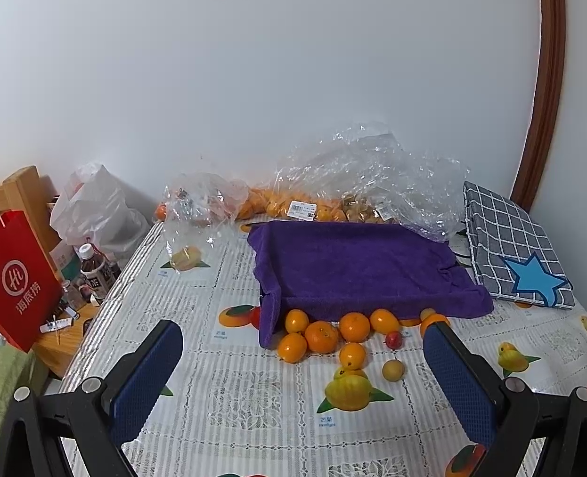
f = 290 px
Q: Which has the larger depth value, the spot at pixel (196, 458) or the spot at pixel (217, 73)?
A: spot at pixel (217, 73)
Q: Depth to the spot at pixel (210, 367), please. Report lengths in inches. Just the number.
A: 12
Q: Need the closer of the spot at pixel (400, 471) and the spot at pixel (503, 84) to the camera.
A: spot at pixel (400, 471)
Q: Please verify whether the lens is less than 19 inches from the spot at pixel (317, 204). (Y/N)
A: N
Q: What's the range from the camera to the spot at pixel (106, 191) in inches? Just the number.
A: 21
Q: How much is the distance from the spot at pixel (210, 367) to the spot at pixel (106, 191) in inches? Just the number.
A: 18
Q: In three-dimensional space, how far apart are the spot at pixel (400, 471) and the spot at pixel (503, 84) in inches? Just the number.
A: 32
